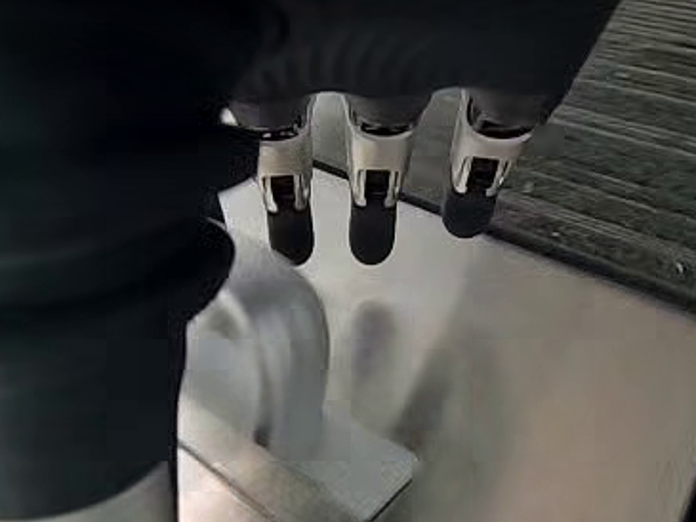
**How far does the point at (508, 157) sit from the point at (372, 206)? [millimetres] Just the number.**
35

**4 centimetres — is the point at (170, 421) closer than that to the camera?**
No.

